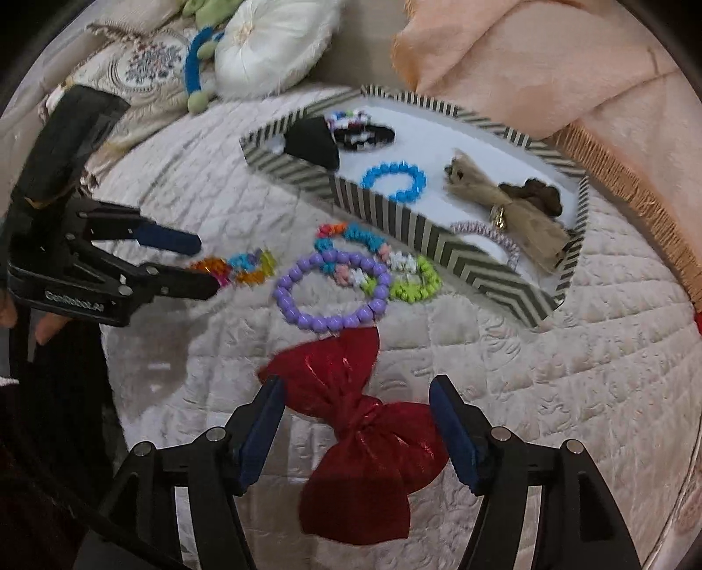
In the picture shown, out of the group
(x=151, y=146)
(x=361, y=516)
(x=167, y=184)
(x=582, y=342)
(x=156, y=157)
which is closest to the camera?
(x=361, y=516)

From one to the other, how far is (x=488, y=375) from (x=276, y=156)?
24.0 cm

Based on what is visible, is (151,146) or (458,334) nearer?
(458,334)

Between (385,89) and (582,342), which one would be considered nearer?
(582,342)

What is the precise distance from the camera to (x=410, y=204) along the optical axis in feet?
0.679

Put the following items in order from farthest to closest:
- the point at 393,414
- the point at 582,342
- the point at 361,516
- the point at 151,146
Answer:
the point at 151,146 → the point at 582,342 → the point at 393,414 → the point at 361,516

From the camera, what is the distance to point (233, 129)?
33.9cm

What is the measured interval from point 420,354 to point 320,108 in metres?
0.325

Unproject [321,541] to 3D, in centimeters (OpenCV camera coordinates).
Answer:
(-1.6, 11.8, 10.1)

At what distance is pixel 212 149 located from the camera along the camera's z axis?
308 mm

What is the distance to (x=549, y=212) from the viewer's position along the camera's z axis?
18.4cm

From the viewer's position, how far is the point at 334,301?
0.169 m

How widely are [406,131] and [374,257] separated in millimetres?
211

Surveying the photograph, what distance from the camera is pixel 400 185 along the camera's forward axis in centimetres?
22.0

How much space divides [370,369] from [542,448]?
0.084 meters

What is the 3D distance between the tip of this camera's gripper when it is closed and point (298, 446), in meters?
0.045

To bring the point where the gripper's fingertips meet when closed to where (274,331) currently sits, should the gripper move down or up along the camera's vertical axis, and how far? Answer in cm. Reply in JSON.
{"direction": "up", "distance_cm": 2.4}

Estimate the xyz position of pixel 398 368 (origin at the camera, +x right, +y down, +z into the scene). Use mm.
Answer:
(25, 32, 147)

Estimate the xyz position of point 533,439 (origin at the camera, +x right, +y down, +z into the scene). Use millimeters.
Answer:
(105, 75, 119)

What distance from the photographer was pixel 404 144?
0.840 feet

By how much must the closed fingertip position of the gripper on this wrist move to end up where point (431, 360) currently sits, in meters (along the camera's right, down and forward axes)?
(0.043, -0.008, 0.019)

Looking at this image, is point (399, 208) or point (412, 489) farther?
point (399, 208)

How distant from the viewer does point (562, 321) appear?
0.502 ft

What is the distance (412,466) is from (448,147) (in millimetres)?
306

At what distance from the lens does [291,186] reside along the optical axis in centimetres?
23.4

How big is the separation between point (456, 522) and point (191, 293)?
198mm

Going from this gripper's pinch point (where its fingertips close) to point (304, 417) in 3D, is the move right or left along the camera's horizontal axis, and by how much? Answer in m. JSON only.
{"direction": "left", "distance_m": 0.027}
